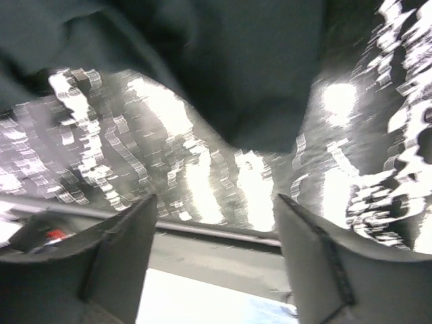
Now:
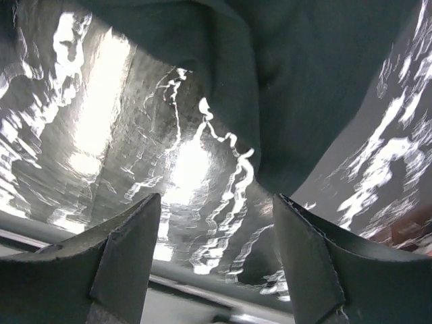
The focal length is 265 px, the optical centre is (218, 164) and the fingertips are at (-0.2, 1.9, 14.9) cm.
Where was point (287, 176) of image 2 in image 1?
[274, 127]
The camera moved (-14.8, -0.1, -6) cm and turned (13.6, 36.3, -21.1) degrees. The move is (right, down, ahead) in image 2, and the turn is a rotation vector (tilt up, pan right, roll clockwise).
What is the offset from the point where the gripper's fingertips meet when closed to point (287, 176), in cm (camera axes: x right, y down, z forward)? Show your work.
In image 1: (274, 127)
Lens distortion: small
Corrected for the turn = (274, 127) rotated by (-13.6, -36.3, 21.1) degrees = (99, 182)
Parallax in x = 99 - 287 = -188 px
Pixels from centre = 99 - 218 = -119 px
Depth = (focal length * move right - pixels from centre * move ahead) / parallax = (265 * (-14.8) - (-119) * (-6)) / (-188) = (-3922 - 714) / (-188) = -4636 / (-188) = 24.7 cm
Right of the camera = (x - centre x) * depth / focal length = (287 - 218) * 24.7 / 265 = 6.4 cm
Down from the camera = (y - centre y) * depth / focal length = (176 - 164) * 24.7 / 265 = 1.1 cm
From the fingertips = (right, down, depth) - fingertips = (6.4, 1.1, 24.7) - (-0.2, 1.9, 14.9) = (6.6, -0.8, 9.8) cm
If I closed now, would that point be between the fingertips? no
